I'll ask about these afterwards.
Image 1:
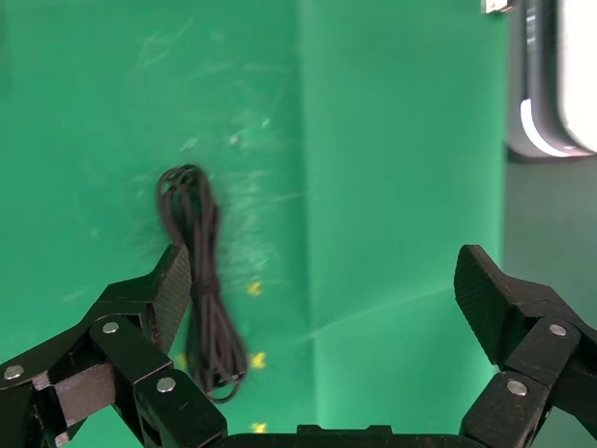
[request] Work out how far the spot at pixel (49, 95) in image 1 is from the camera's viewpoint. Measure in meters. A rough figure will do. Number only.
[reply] 0.32
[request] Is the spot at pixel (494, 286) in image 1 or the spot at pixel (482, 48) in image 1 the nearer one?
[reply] spot at pixel (494, 286) in image 1
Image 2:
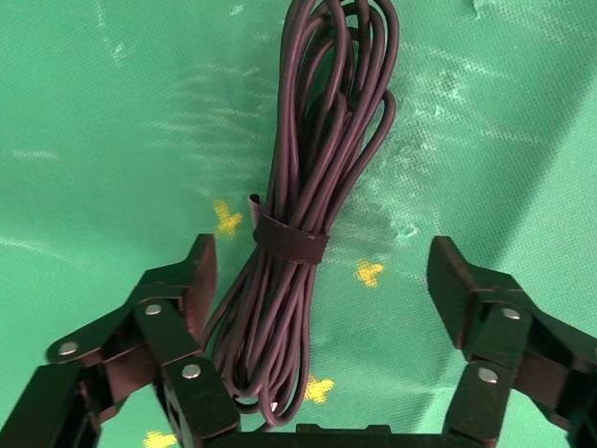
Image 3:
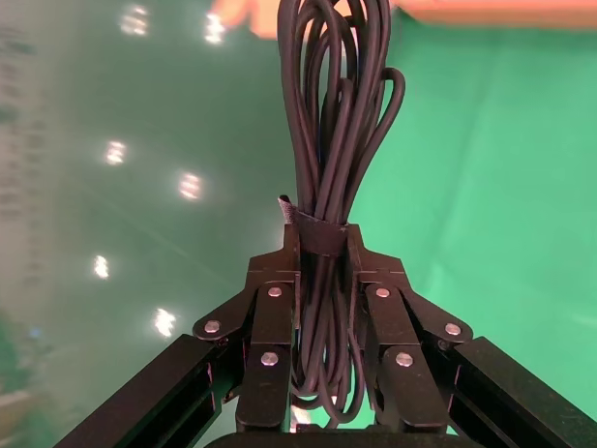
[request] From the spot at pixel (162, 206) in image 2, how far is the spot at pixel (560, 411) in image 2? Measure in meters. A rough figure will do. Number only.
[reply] 0.15
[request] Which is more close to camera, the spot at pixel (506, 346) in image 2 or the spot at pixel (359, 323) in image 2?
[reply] spot at pixel (506, 346) in image 2
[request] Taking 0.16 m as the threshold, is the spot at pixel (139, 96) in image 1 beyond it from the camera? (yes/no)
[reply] Yes.
